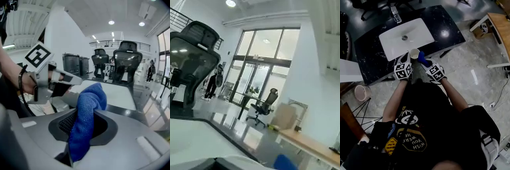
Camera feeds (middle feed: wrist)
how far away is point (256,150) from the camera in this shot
38.9 centimeters.
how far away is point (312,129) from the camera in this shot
376.3 centimeters.
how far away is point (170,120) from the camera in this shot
31.8 centimeters.
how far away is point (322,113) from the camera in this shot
379.6 centimeters.
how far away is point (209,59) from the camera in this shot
92.9 centimeters.
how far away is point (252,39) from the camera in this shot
627.2 centimeters.
